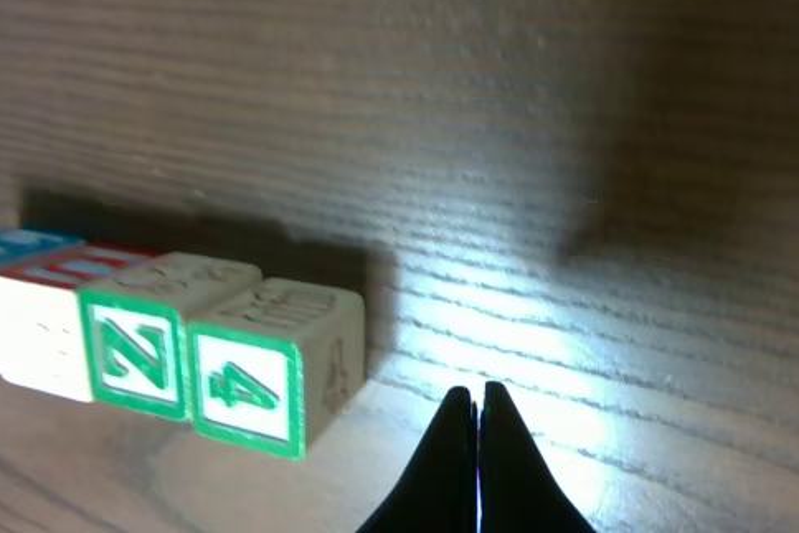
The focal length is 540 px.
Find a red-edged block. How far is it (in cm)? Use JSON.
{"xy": [33, 286], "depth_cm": 12.8}
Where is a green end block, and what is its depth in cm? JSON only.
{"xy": [132, 325], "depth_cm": 12.3}
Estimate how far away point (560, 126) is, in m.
0.115
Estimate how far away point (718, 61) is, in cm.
10.4
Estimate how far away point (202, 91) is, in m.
0.137
